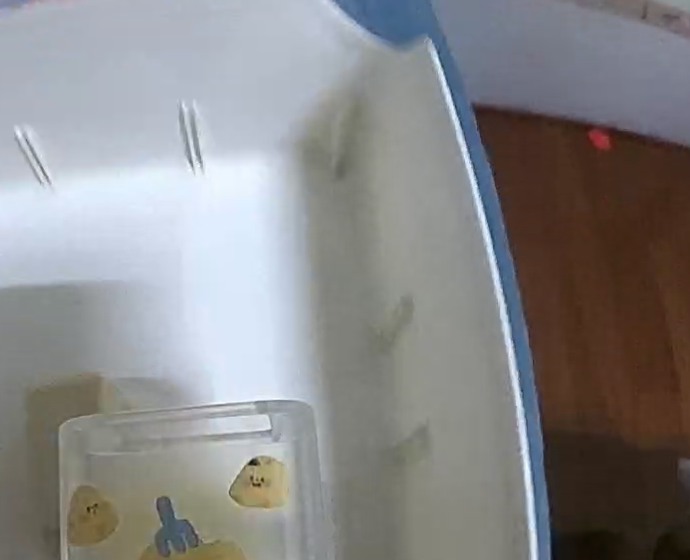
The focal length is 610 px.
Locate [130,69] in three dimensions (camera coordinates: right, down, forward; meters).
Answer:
(-0.062, -0.070, 0.179)

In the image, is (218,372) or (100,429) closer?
(100,429)

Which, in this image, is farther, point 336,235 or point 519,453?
point 336,235

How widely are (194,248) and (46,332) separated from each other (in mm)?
60

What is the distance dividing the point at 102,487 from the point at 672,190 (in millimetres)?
1348

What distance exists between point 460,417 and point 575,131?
3.943 ft

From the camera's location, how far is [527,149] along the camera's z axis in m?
1.149

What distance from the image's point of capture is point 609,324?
100.8cm

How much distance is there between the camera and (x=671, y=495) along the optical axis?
0.892m

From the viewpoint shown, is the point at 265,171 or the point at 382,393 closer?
the point at 382,393

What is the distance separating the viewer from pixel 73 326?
0.196 metres

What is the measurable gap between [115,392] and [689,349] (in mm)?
1104

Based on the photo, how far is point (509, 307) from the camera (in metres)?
0.225

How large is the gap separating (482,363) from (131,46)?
0.440 ft

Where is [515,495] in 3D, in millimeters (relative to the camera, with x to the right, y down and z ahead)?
(34, 39, 110)

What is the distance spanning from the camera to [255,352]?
7.87 inches

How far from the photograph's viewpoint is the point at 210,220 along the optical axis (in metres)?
0.220

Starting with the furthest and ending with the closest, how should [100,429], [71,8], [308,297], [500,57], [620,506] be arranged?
[500,57] > [620,506] > [308,297] > [71,8] > [100,429]

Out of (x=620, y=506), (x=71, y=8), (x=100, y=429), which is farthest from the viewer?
(x=620, y=506)

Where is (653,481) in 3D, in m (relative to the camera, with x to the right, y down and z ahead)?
(0.531, 0.291, 0.897)

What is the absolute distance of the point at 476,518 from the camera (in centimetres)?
12.7

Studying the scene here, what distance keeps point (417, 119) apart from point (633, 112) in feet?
3.931

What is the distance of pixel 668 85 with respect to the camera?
1.062 m
